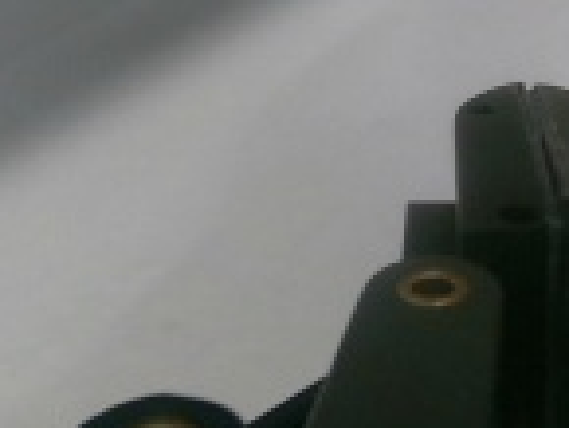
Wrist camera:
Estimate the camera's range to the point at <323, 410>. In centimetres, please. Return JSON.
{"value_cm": 6.6}
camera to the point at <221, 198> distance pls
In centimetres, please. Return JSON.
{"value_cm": 14.6}
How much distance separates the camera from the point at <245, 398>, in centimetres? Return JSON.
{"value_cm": 13.0}
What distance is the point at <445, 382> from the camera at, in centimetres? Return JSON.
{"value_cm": 6.6}
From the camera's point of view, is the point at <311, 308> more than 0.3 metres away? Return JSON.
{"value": false}
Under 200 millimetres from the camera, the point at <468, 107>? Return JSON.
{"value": true}
